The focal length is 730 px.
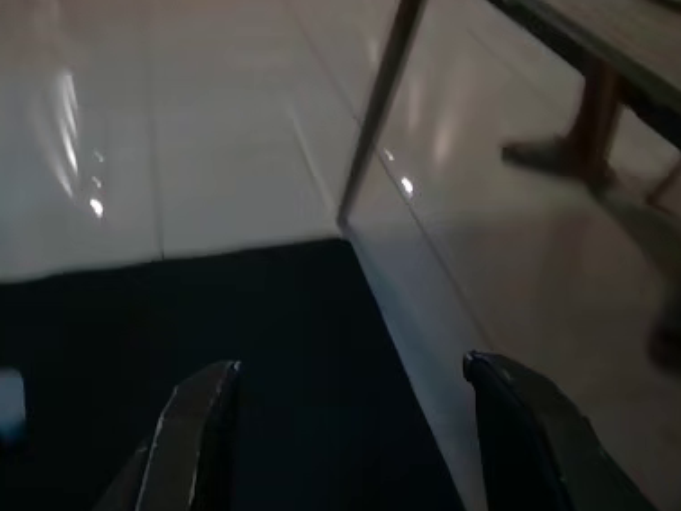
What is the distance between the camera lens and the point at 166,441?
0.08 m

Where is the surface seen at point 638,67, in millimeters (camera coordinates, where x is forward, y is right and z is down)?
(491, 198, -125)

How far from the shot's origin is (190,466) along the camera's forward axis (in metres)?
0.08

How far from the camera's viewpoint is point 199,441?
0.08 meters

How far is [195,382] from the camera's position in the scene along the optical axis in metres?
0.09

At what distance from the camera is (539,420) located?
0.09 meters

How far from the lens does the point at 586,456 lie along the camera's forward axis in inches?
3.23

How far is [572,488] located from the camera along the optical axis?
77 mm

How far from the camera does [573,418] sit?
88mm

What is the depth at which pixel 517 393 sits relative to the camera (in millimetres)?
92
